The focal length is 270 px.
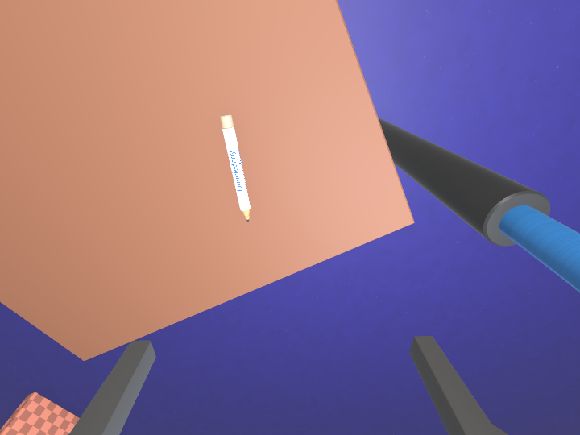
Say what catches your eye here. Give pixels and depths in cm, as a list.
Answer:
- marker [235,163]: 34.4 cm

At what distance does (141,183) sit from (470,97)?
108.7 cm

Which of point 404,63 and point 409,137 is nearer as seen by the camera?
point 409,137

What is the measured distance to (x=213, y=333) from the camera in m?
1.500

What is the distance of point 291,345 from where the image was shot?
61.26 inches

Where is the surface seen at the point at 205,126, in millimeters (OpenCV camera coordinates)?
(-106, -114, 335)

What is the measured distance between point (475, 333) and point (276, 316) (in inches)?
44.72

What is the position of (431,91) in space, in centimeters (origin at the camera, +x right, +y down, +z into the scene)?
(49.2, -43.9, 93.6)

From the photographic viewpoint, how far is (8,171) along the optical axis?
0.359 m

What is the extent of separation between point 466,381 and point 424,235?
123.3 centimetres

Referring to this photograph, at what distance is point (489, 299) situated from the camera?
55.19 inches

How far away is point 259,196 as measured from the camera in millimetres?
381

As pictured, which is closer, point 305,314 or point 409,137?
point 409,137

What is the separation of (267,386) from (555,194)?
183.3 cm

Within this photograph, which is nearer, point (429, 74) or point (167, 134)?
point (167, 134)

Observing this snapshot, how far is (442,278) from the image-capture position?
1332mm

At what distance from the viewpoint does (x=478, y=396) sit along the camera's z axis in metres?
1.823

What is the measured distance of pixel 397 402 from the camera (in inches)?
72.58
